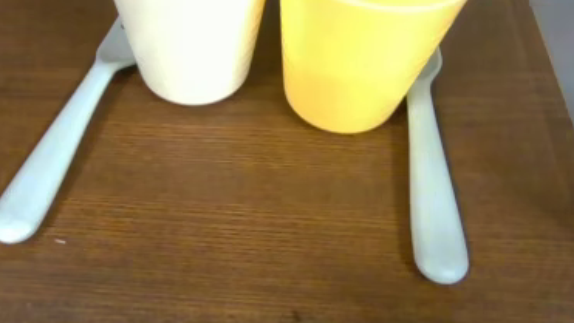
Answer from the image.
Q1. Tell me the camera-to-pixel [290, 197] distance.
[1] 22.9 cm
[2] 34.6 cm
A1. 1

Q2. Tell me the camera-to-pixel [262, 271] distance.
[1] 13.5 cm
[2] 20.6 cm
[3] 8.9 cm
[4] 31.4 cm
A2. 2

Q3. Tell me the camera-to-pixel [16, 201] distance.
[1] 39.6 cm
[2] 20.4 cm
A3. 2

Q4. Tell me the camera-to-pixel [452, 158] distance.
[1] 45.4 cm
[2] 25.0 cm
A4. 2

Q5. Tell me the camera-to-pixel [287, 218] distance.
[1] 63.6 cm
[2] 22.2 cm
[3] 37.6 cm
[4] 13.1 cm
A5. 2

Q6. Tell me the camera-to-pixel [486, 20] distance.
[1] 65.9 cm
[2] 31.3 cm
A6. 2

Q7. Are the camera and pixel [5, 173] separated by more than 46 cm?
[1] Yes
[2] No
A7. 2

